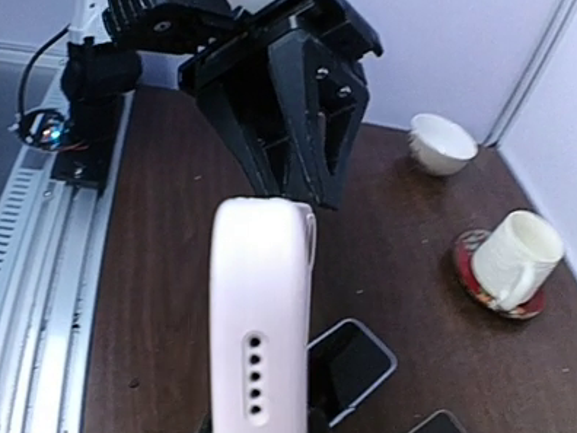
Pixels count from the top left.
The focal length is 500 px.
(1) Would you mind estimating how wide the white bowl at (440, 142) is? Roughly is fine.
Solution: 12cm
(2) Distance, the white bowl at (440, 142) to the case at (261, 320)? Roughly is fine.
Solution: 79cm
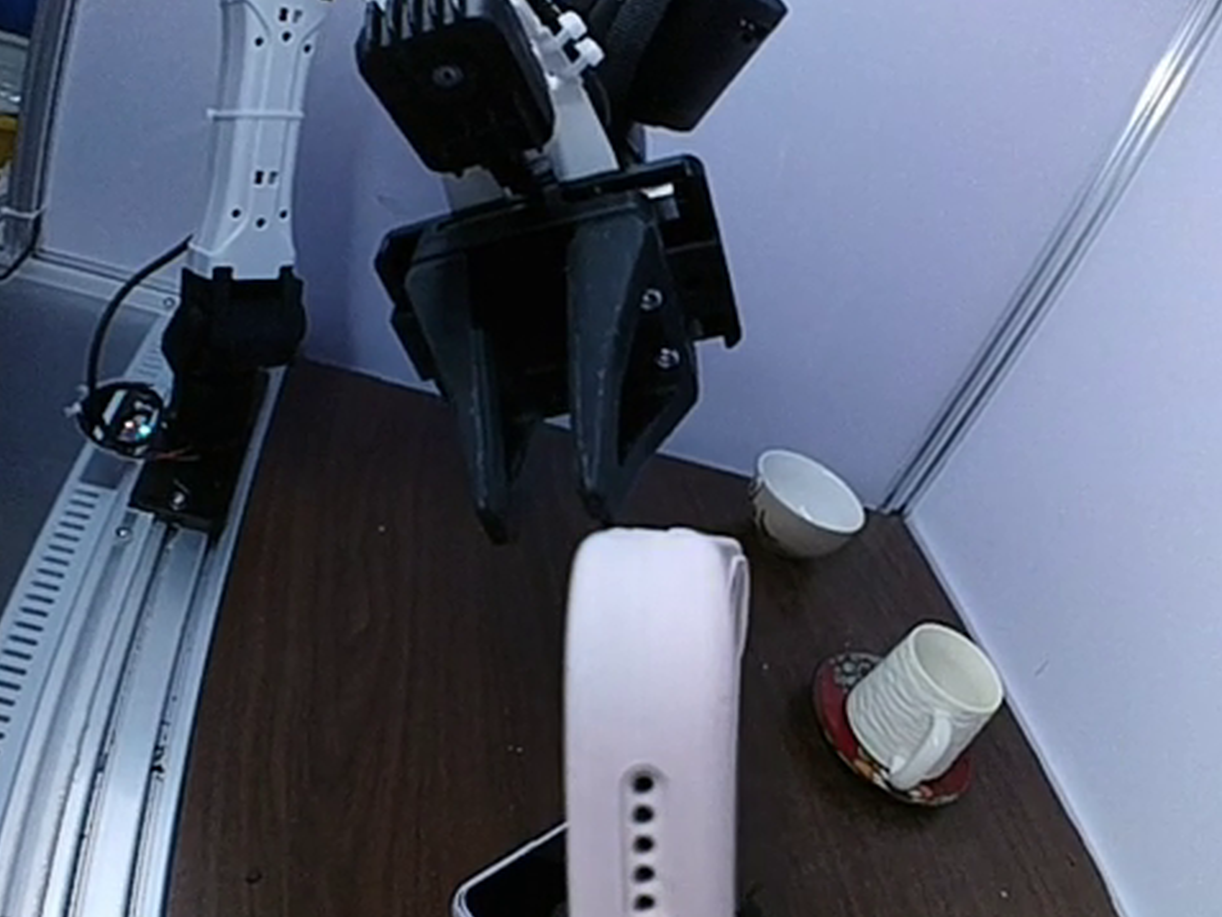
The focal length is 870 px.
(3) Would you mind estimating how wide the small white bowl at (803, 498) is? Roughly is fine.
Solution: 12cm
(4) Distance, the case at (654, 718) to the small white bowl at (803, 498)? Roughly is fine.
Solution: 79cm
